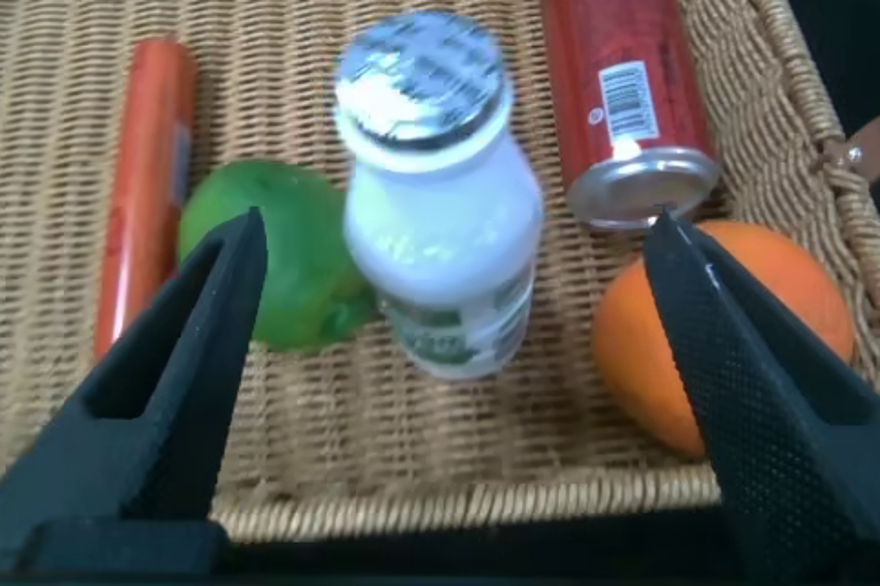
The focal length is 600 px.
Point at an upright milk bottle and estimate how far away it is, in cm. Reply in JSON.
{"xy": [442, 229], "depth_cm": 13.2}
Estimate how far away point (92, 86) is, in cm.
30.4
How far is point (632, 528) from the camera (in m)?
0.214
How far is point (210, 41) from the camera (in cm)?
31.1
